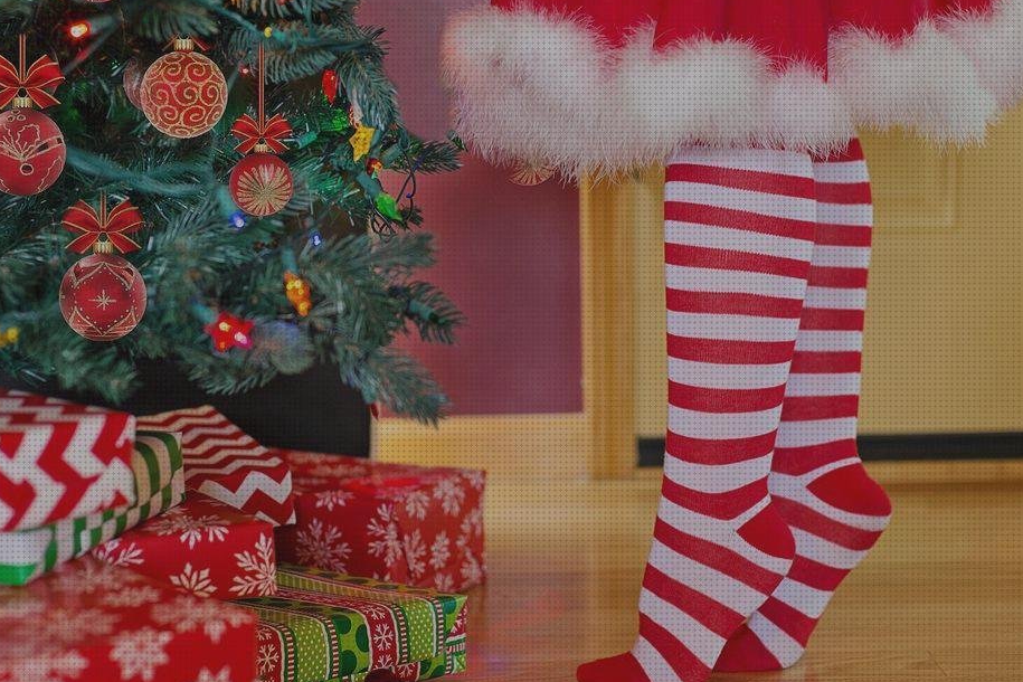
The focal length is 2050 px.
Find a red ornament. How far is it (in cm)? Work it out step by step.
Location: (259, 162)
Endpoints: (259, 217), (262, 45)
Size in pixels = √((262 − 259)² + (217 − 45)²) = 172 px
True size ≈ 13.1 cm
Depth = focal length × true size ÷ size in pixels = 2050 × 13.1 ÷ 172 = 156.1 cm
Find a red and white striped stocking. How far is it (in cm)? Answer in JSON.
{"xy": [718, 415], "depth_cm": 150.3}
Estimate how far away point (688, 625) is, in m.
1.521
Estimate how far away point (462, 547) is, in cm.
188.9
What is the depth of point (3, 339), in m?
1.548
